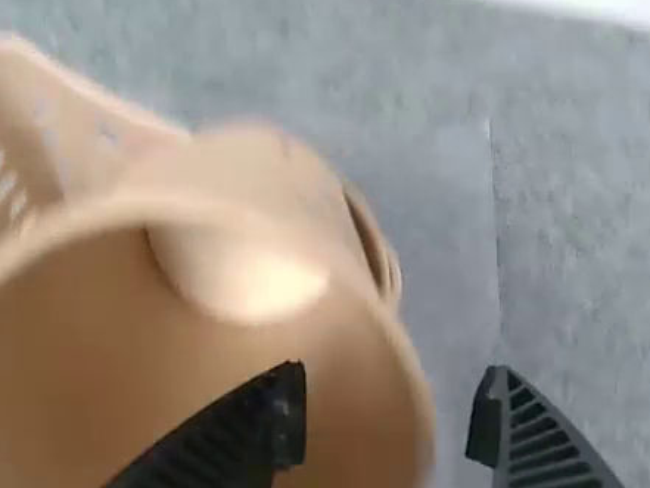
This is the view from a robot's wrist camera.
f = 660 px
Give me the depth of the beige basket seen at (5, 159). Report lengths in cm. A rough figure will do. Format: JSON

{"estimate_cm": 25}

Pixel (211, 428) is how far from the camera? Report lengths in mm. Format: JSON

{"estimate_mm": 108}

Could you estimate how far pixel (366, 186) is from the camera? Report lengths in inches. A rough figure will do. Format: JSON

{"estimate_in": 16}

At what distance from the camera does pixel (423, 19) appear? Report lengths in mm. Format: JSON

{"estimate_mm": 462}

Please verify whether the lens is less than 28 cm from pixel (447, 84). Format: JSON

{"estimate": false}

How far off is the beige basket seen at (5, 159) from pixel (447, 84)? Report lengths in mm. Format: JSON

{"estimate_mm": 289}

